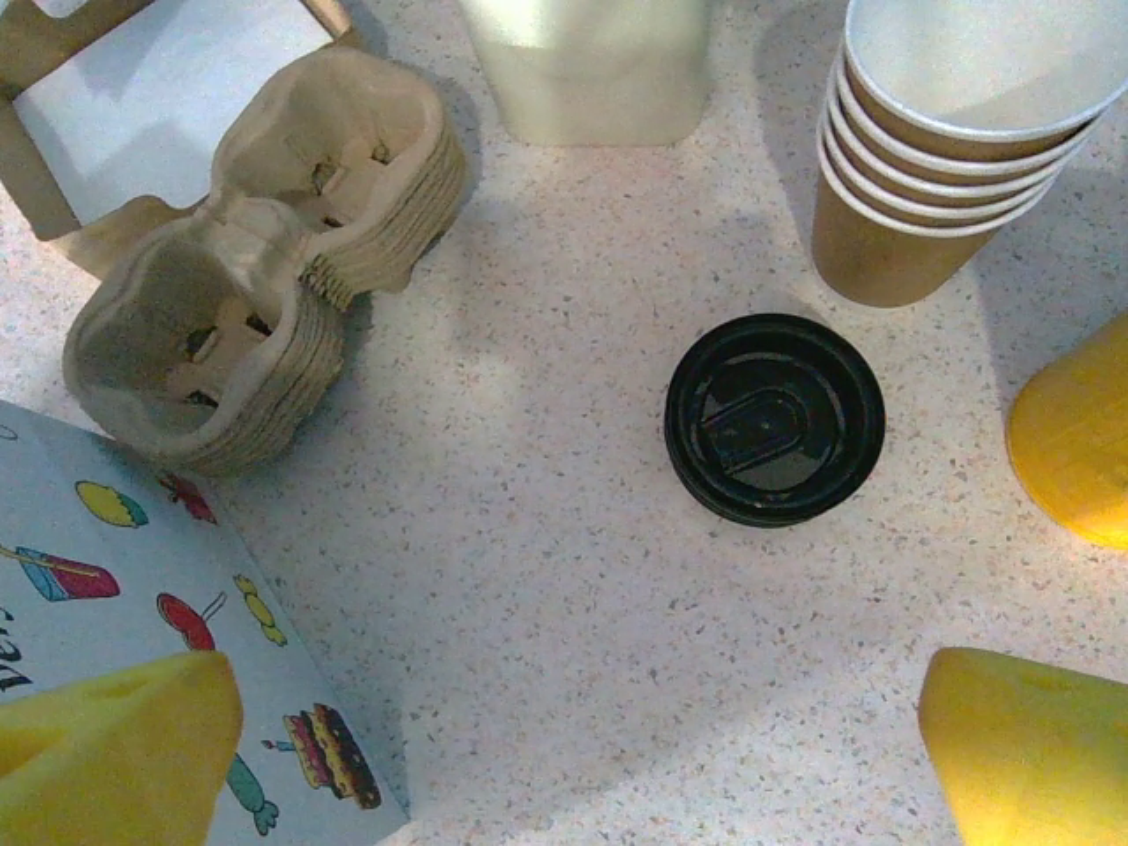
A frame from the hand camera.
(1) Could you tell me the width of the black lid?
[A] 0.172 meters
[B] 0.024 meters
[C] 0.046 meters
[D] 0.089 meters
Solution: [D]
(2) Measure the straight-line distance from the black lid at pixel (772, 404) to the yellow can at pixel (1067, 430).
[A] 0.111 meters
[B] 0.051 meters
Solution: [A]
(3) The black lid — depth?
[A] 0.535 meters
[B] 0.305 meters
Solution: [B]
